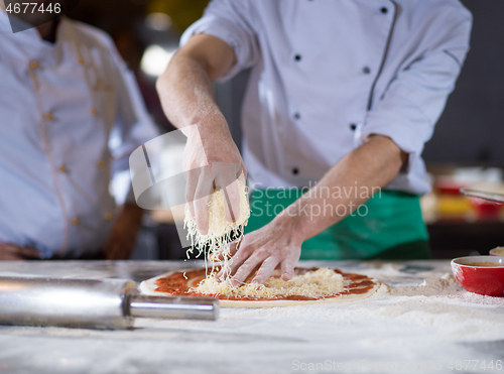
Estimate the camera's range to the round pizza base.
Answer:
It's about 0.94m away.
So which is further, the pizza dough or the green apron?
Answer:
Probably the green apron.
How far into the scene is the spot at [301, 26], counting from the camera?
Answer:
Somewhere near 1.24m.
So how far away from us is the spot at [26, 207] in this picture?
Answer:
The depth is 1.35m.
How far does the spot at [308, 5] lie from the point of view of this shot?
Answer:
Close to 1.24m.
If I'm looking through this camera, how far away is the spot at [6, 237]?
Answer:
1.37m, roughly.
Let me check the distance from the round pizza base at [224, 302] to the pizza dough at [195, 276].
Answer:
Close to 0.17m.
